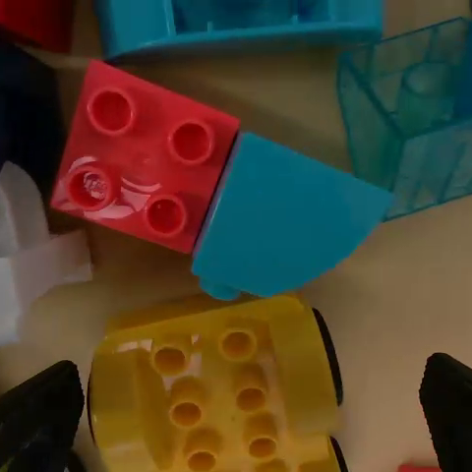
My fingers vs the curved brick at (286, 216): how far apart, left to right? (Unit: cm)
right 0.7 cm

How far vertically does the curved brick at (286, 216) sit from the gripper's forward line, in the gripper's own frame? (Unit: cm)
up 4.2 cm

I'd like the distance from the camera to the curved brick at (286, 216). (Unit: cm)
8.0 cm

